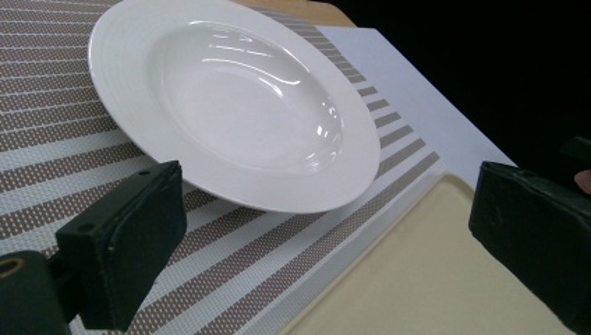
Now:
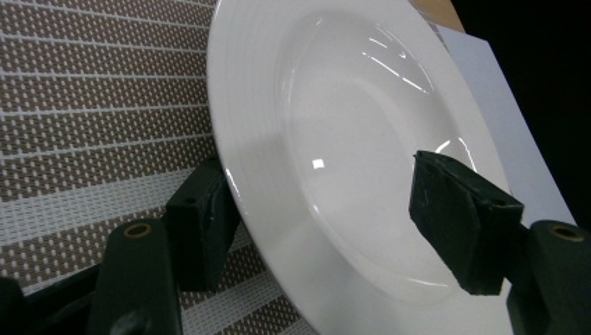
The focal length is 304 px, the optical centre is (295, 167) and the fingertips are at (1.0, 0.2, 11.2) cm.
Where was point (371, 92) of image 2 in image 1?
[235, 71]
